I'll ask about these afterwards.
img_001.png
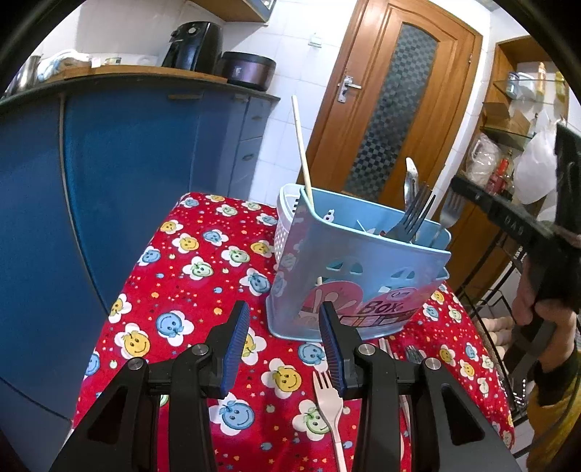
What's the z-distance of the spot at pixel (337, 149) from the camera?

1.260 m

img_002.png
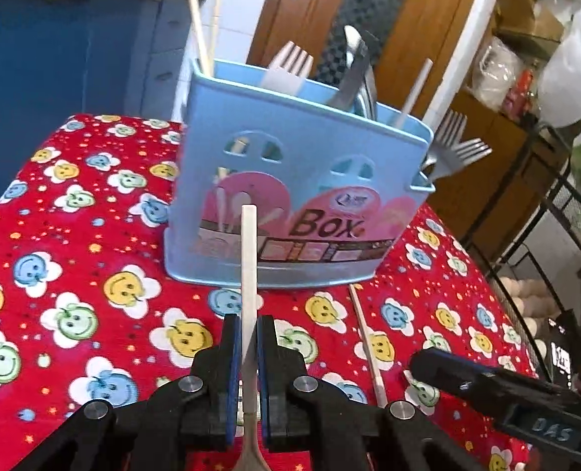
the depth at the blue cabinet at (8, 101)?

0.336 m

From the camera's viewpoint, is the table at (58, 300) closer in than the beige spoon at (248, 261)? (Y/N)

N

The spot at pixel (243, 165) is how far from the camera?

0.158 m

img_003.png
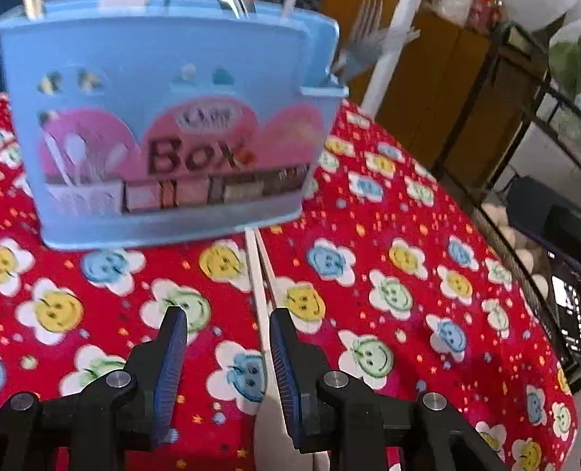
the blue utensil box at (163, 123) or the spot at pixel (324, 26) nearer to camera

the blue utensil box at (163, 123)

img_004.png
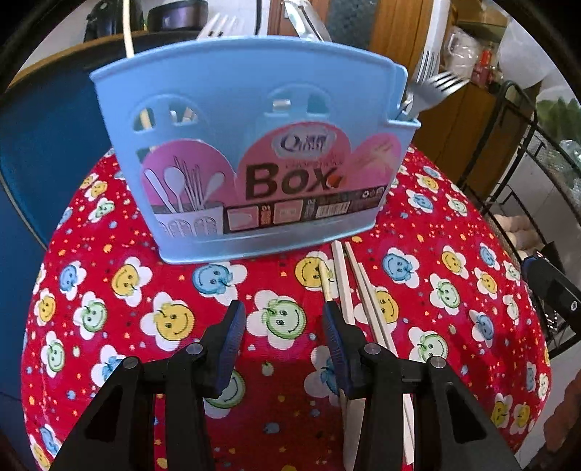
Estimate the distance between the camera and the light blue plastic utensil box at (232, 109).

0.080 m

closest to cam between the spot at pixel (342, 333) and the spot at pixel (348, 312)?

the spot at pixel (342, 333)

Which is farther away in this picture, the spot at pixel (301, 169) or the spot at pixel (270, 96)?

the spot at pixel (301, 169)

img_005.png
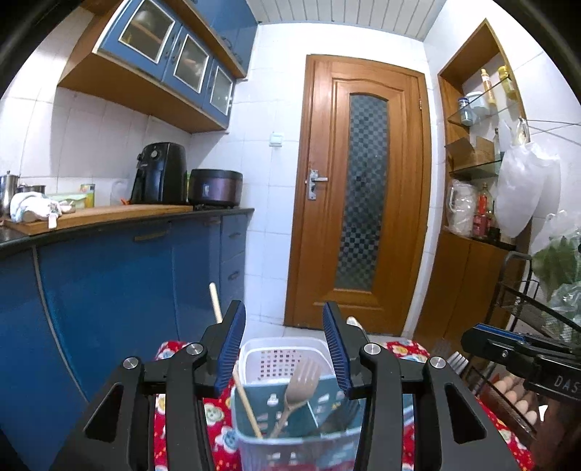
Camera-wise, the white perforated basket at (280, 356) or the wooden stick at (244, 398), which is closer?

the wooden stick

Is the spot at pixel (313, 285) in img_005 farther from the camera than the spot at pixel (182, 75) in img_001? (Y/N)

Y

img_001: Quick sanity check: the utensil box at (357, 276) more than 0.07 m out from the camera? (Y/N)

Y

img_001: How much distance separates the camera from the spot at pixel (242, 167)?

1.216 m

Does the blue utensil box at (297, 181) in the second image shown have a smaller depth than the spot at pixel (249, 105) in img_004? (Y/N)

N

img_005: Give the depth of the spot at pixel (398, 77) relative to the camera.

1.072 m

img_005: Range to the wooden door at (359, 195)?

1.293 m

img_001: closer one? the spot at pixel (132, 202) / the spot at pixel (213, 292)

the spot at pixel (213, 292)

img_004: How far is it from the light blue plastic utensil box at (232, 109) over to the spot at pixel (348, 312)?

0.133 m

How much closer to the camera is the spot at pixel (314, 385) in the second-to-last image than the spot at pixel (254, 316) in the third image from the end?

0.071 m

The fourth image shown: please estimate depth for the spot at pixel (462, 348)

0.125 m

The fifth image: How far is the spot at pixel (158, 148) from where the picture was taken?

0.771 m

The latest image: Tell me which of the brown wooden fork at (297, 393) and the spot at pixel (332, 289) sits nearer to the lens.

the brown wooden fork at (297, 393)

